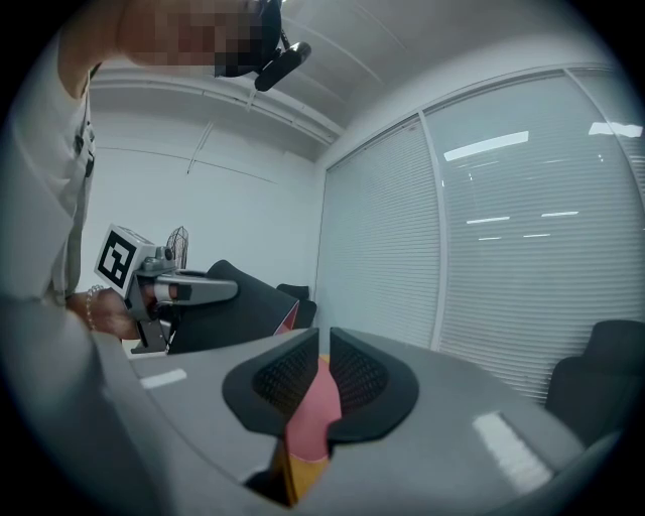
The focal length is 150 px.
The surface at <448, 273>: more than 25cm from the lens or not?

Yep.

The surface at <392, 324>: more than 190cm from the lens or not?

Nope.

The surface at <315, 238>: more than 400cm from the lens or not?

Nope.

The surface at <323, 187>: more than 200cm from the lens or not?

Nope.

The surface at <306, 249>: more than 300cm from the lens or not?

Nope.

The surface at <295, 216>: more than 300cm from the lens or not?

Nope.

